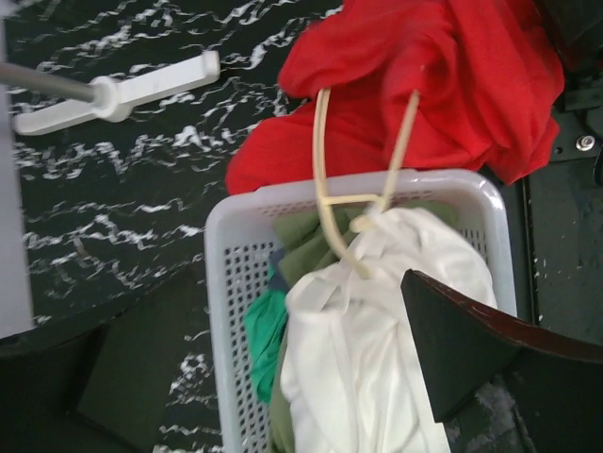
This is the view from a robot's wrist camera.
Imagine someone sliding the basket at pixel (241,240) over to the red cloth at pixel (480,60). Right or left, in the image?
right
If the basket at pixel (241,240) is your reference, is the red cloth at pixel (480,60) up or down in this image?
up
